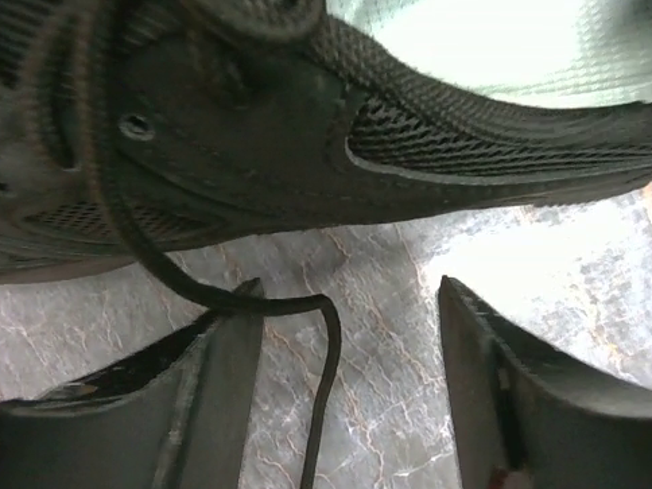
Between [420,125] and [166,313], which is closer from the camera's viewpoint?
[420,125]

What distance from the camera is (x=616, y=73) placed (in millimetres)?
111

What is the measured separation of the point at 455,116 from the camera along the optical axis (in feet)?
0.236

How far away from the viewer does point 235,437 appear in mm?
118

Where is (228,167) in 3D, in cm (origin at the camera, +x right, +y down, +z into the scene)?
(-1.4, -1.1, 7.5)

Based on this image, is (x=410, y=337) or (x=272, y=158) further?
(x=410, y=337)

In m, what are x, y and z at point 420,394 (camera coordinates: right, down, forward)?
(0.032, 0.050, 0.178)

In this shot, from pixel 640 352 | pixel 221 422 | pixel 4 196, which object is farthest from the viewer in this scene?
pixel 640 352

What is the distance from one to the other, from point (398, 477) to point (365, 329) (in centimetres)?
5.4

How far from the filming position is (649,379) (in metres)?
0.175

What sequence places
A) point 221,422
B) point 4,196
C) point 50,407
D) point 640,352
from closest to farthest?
point 50,407
point 4,196
point 221,422
point 640,352

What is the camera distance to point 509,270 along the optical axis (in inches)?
6.73

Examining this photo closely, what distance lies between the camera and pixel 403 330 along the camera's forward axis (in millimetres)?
175

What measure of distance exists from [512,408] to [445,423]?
0.343 ft

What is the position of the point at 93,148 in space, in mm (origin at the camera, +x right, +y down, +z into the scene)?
(-32, -13, 73)

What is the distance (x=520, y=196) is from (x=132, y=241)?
6.6 cm

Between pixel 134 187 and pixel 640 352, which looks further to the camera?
pixel 640 352

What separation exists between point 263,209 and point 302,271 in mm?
90

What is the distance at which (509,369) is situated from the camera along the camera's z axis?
0.086 m

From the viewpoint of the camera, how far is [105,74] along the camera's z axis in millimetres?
66

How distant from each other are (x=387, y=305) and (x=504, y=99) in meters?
0.082

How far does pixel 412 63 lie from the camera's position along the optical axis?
0.117m

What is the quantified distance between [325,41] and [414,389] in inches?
5.55
